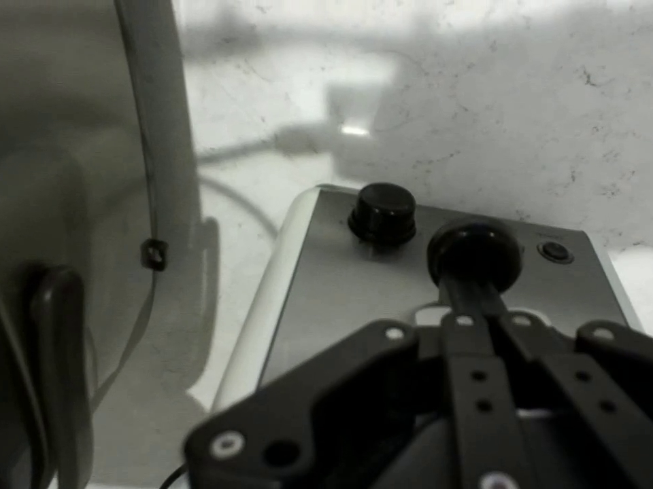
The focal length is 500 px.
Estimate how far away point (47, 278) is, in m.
0.15
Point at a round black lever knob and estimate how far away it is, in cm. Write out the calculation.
Pixel: (383, 212)
Edge pixels: (350, 214), (413, 214)
Apparent size = 413 - 350 = 63 px
Physical size ≈ 2.6 cm
Depth = focal length × physical size / apparent size = 500 × 2.6 / 63 = 20.6 cm
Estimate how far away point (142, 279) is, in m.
0.24
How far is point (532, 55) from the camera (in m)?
0.22
